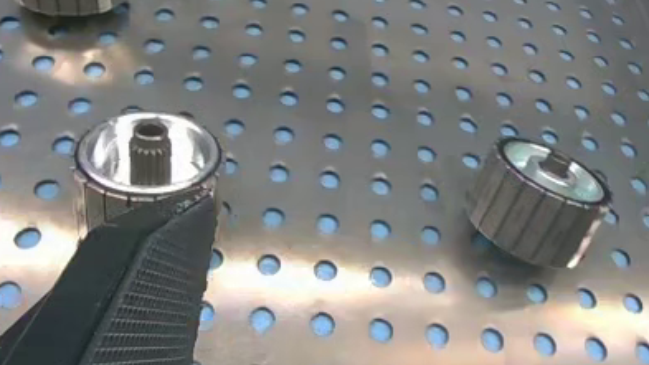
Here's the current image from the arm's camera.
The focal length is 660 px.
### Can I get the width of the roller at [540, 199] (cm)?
about 3.5 centimeters

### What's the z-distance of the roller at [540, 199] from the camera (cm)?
about 16.9 centimeters

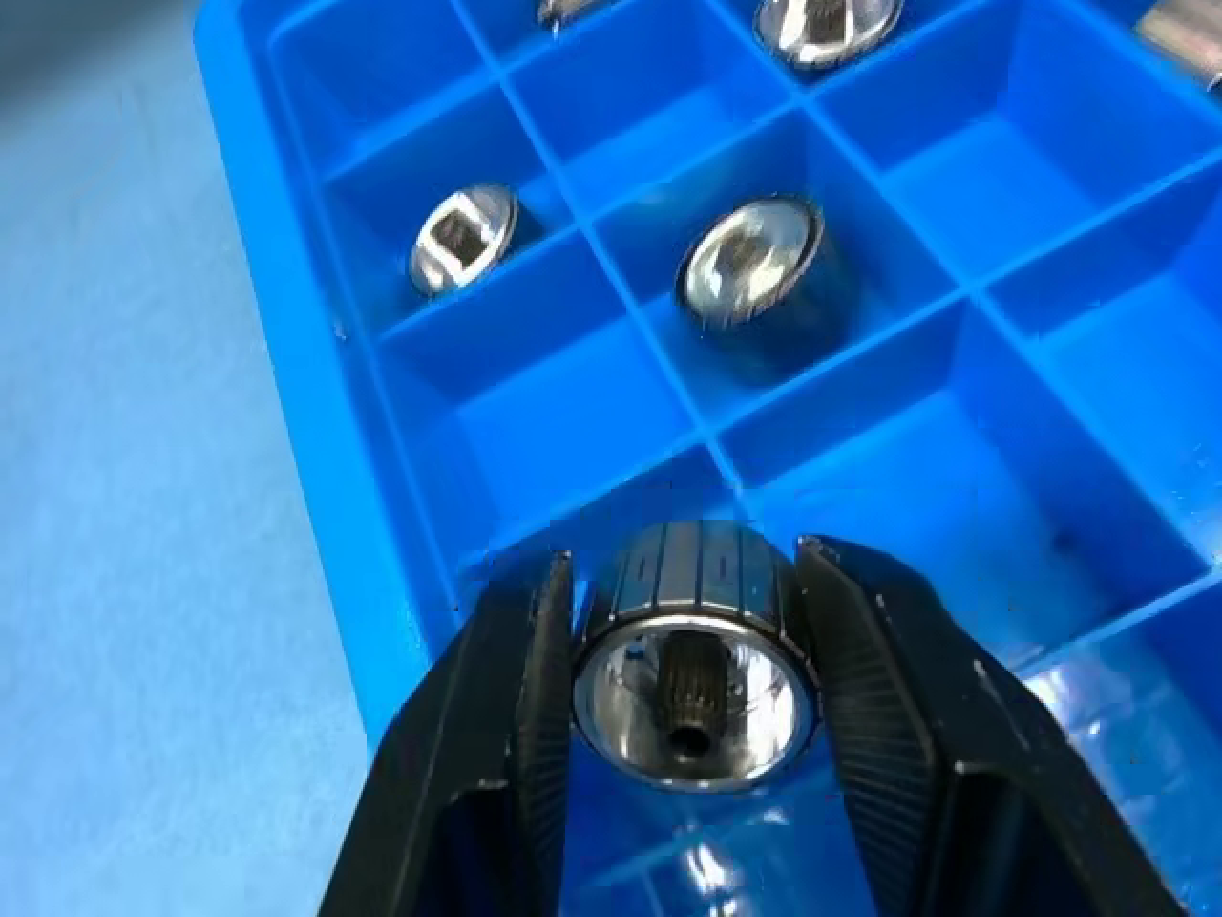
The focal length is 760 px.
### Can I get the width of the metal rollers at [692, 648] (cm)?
about 2.8 centimeters

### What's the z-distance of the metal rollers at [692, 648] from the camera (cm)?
about 9.6 centimeters

